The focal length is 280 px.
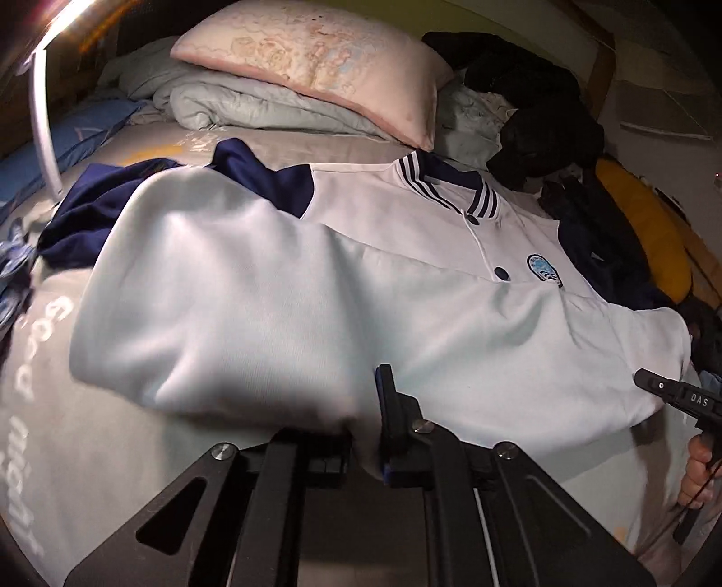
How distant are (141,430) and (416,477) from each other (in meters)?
0.128

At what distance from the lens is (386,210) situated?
30.9 cm

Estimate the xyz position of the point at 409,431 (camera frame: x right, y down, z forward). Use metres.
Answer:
(0.015, 0.039, 0.077)

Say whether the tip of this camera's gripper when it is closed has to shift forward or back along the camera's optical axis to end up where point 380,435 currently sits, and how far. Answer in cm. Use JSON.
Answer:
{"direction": "back", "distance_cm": 4.9}

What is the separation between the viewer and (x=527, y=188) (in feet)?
1.827

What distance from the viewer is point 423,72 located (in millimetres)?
452

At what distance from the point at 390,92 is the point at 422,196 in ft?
0.950

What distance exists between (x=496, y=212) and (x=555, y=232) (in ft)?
0.449

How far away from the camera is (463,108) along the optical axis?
0.589 m

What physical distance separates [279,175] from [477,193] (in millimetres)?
311

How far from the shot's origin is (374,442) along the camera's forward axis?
8.2 cm

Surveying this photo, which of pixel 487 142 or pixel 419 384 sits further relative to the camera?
pixel 487 142

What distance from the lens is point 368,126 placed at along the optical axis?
52.3cm

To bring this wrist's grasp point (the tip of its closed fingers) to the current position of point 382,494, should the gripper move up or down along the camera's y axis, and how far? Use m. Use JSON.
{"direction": "down", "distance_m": 0.063}

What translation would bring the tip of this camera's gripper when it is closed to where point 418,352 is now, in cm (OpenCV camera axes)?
(3.5, -0.4, 3.0)

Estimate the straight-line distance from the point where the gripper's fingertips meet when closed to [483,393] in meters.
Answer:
0.083

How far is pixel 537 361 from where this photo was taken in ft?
0.561

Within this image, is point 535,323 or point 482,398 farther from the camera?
point 535,323

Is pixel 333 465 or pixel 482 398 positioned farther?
pixel 482 398

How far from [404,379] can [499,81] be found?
86.6 centimetres

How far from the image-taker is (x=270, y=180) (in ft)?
0.905

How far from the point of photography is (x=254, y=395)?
0.266 ft

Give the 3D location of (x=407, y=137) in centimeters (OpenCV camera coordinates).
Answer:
(9.9, -33.7, 49.1)

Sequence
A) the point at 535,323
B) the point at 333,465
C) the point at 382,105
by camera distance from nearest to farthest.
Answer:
the point at 333,465, the point at 535,323, the point at 382,105

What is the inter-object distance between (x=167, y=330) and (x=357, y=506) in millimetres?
117

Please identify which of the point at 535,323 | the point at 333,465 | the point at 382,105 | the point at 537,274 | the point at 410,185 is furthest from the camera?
the point at 382,105

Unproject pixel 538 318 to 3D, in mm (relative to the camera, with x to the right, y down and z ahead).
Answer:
(145, 13, 191)
